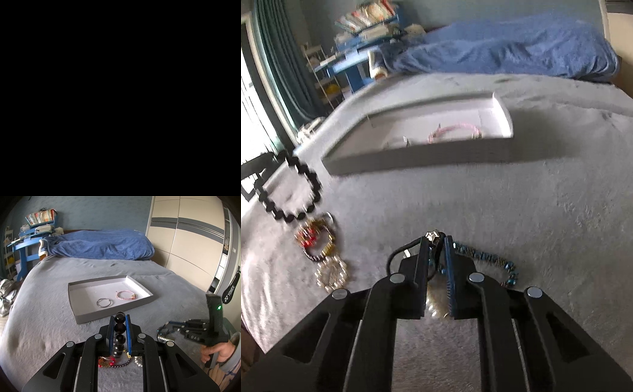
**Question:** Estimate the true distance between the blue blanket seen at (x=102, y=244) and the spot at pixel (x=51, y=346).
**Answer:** 101.9 cm

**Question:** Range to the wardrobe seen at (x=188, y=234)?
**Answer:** 91.3 cm

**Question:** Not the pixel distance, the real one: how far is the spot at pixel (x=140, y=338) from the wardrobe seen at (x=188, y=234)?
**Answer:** 167.6 cm

